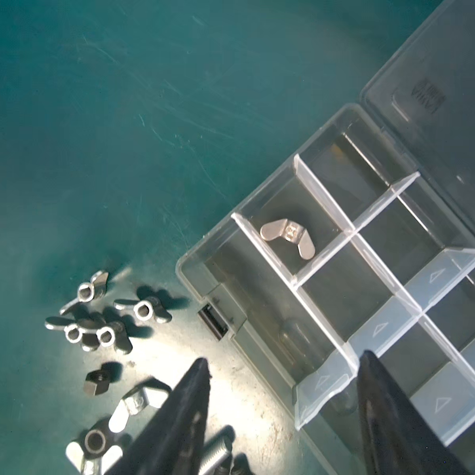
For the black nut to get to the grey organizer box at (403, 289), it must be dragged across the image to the right.
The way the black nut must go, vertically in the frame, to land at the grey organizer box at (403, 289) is up.
